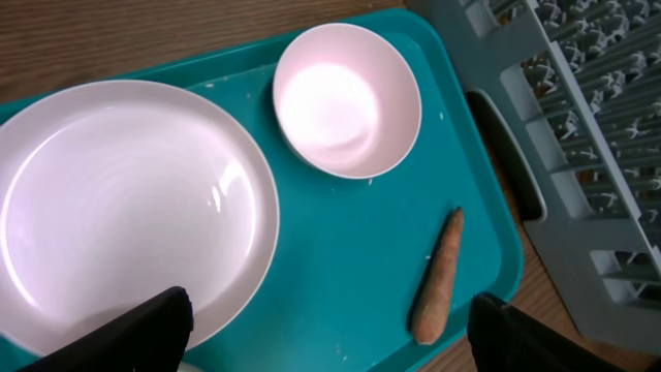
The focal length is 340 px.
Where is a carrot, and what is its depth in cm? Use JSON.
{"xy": [432, 306], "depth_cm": 28.7}
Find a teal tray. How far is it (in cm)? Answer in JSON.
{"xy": [320, 321], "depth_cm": 27.6}
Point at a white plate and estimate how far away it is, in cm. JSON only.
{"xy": [140, 213], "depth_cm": 23.6}
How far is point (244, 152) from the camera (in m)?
0.253
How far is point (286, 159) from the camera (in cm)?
27.8
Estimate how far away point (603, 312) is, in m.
0.338
